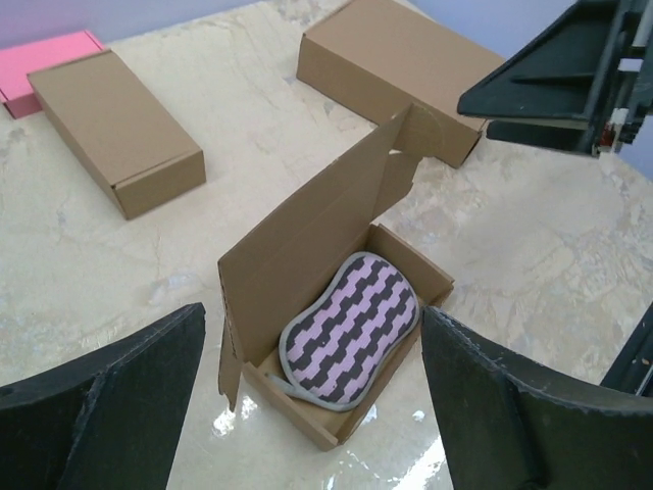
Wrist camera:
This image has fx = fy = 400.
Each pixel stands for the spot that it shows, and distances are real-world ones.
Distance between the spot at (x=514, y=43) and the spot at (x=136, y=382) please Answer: 78.7 centimeters.
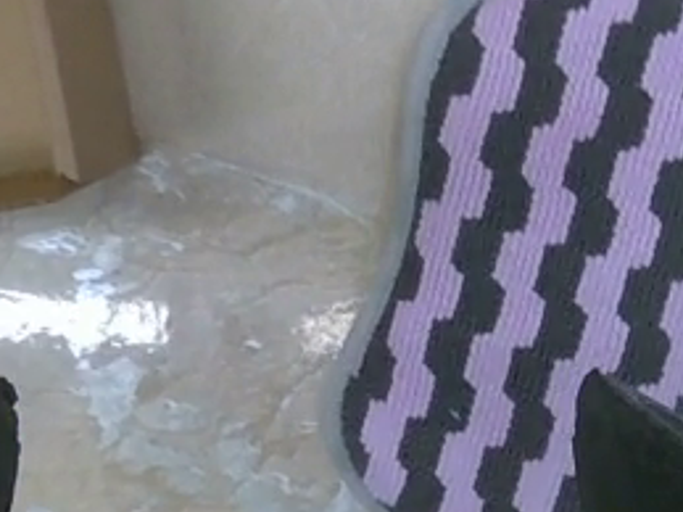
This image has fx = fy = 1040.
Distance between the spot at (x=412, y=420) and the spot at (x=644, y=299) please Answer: 6.1 centimeters.
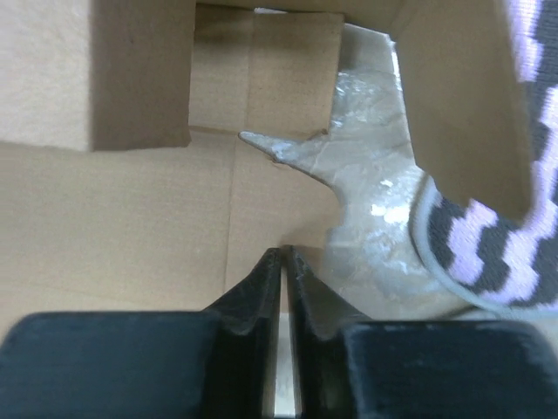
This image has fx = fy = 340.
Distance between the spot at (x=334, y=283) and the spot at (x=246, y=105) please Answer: 8.9 centimeters.
